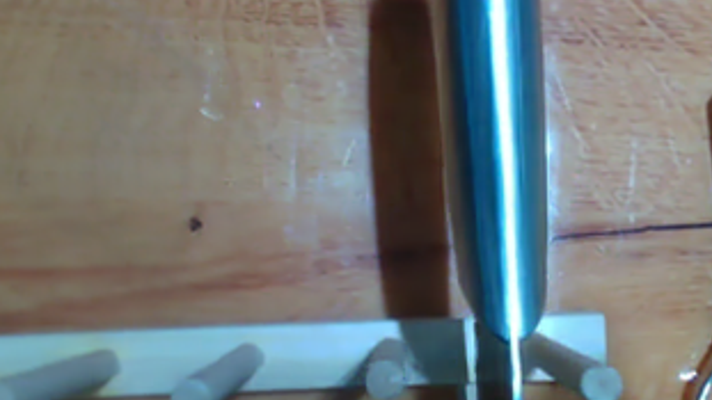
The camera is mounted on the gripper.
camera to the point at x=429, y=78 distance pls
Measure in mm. around 332 mm
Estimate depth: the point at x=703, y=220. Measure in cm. around 32.6 cm
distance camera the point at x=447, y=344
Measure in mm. around 319 mm
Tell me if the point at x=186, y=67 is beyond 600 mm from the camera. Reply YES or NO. NO
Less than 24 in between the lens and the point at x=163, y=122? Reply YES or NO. YES
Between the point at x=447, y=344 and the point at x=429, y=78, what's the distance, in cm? around 8.5 cm
